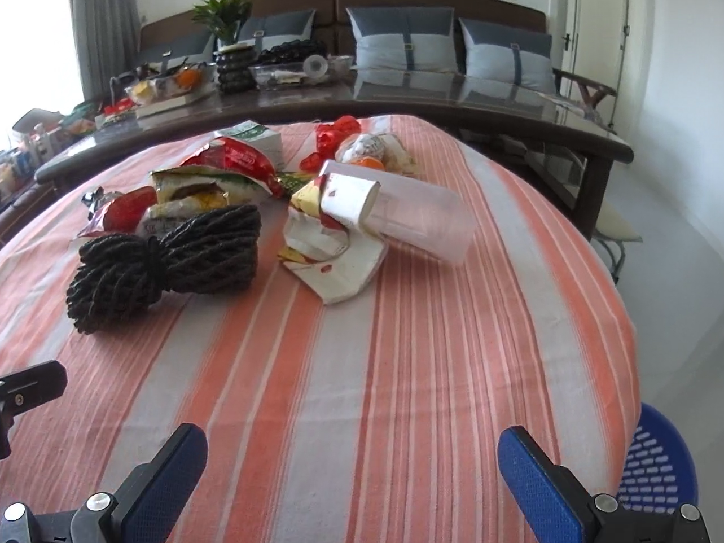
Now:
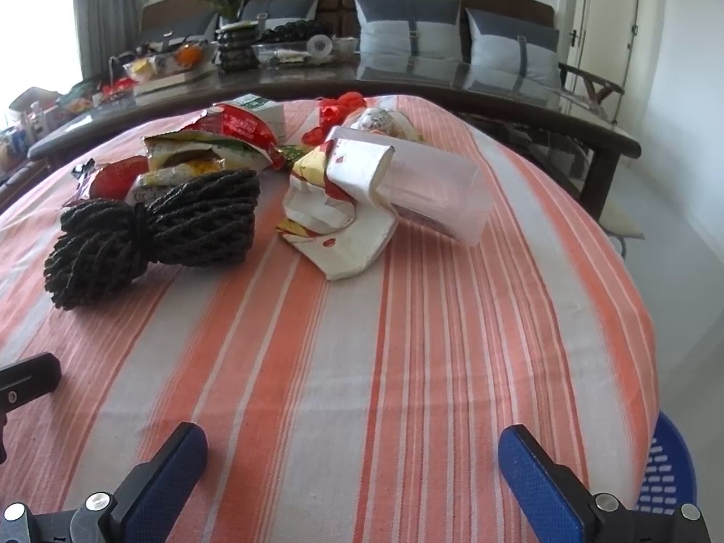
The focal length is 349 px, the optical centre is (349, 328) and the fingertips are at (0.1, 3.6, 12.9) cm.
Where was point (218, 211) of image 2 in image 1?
[224, 245]
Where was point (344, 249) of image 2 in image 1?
[339, 274]
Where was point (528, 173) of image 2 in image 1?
[516, 188]
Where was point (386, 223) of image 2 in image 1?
[377, 249]
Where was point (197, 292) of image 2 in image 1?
[207, 317]
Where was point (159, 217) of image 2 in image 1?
[171, 250]
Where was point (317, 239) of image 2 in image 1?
[314, 266]
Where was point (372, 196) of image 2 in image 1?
[361, 227]
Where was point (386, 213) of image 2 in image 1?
[375, 240]
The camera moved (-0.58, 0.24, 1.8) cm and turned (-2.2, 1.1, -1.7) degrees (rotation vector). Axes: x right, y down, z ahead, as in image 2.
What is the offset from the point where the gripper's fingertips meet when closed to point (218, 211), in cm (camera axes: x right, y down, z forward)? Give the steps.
Match in image 1: (224, 245)
Lens distortion: too large to triangulate
Depth by eye ≈ 14.3 cm
Right of the camera ≈ -5.9 cm
Down from the camera ≈ -5.2 cm
From the fingertips = (right, down, depth) - fingertips = (-5.9, -5.2, 14.3) - (0.1, 3.6, 12.9) = (-6.0, -8.8, 1.4) cm
Between the fingers? no
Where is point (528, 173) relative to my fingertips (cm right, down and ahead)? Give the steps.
Match in image 1: (516, 188)
Lens distortion: too large to triangulate
Depth by eye ≈ 25.5 cm
Right of the camera ≈ 15.7 cm
Down from the camera ≈ -13.6 cm
From the fingertips = (right, down, depth) - fingertips = (15.7, -13.6, 25.5) - (0.1, 3.6, 12.9) = (15.6, -17.2, 12.6) cm
Between the fingers? no
